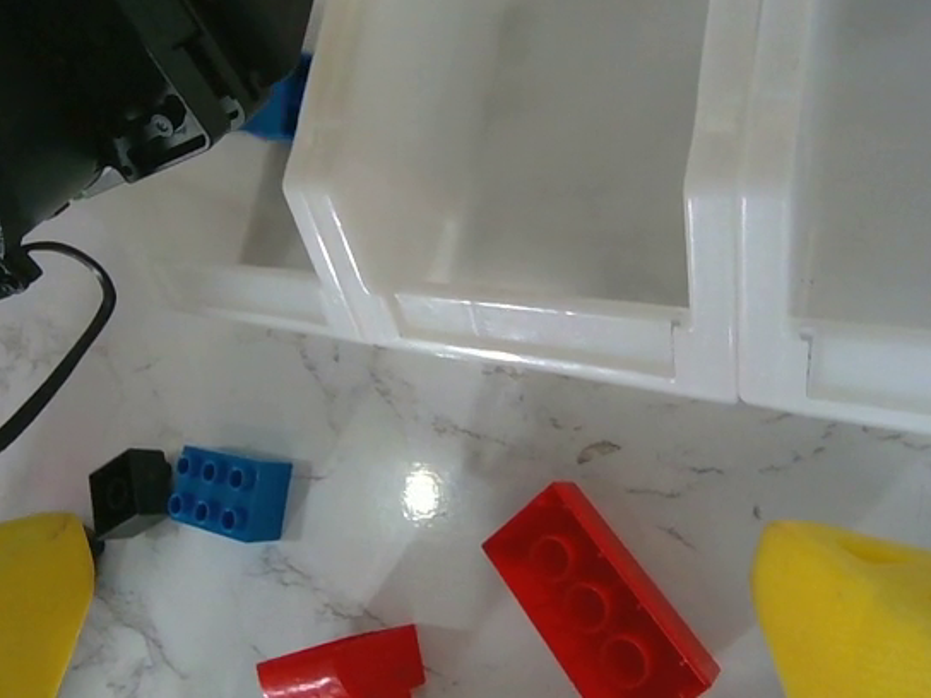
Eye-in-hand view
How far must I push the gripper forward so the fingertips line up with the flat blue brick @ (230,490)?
14.5cm

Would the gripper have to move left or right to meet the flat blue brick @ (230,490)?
Left

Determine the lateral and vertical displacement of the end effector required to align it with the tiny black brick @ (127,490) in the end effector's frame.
13.3cm left and 13.5cm down

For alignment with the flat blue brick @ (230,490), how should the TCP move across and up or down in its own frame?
7.8cm left and 11.5cm down

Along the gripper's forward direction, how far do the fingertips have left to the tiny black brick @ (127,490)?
16.6cm

